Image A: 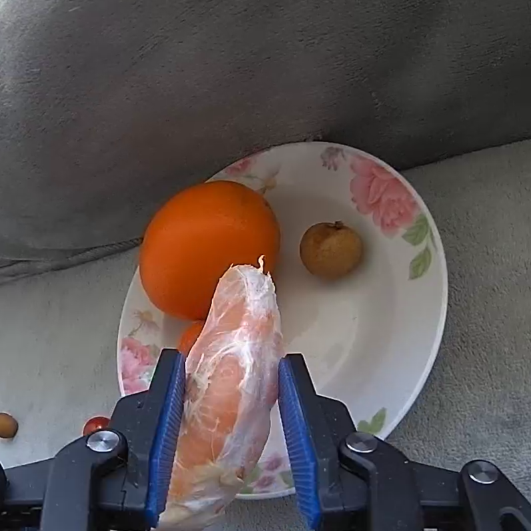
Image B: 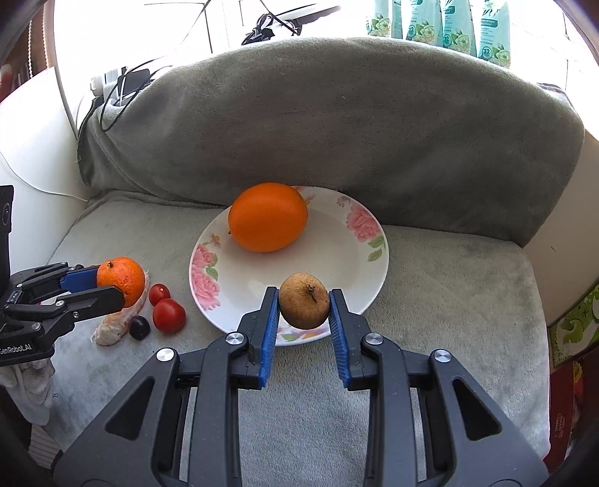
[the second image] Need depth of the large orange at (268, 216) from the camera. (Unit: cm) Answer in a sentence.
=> Measured from the camera, the large orange at (268, 216) is 19.8 cm away.
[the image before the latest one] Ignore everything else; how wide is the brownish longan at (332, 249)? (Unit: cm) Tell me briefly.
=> Width-wise, the brownish longan at (332, 249) comes in at 3.1 cm.
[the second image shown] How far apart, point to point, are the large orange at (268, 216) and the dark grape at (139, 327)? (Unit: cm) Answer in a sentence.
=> The 3D distance between the large orange at (268, 216) and the dark grape at (139, 327) comes to 16.7 cm.
